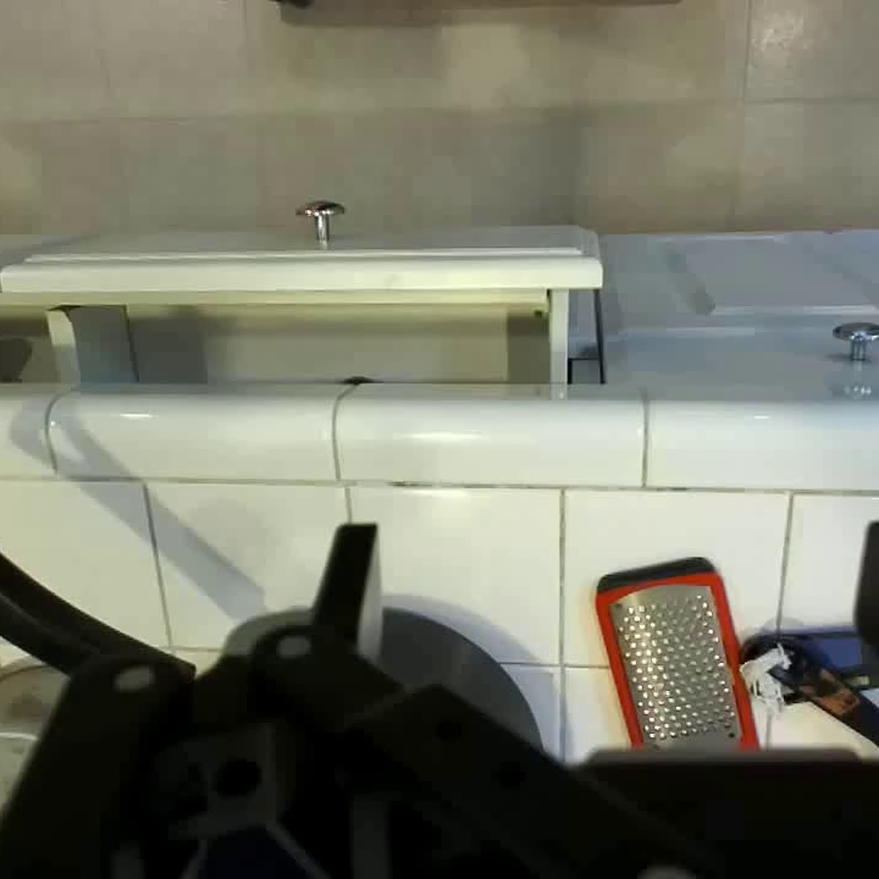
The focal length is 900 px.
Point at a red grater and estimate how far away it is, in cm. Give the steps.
Position in the image: (672, 642)
Edges: (613, 676), (739, 648)
Apparent span = sqrt((739 - 613)^2 + (676 - 648)^2) = 129 px
Actual span: about 6.7 cm
Depth = focal length * actual span / apparent span = 900 * 6.7 / 129 = 46.7 cm
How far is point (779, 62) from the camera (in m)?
1.261
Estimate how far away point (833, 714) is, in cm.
45.7
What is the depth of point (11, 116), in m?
1.430
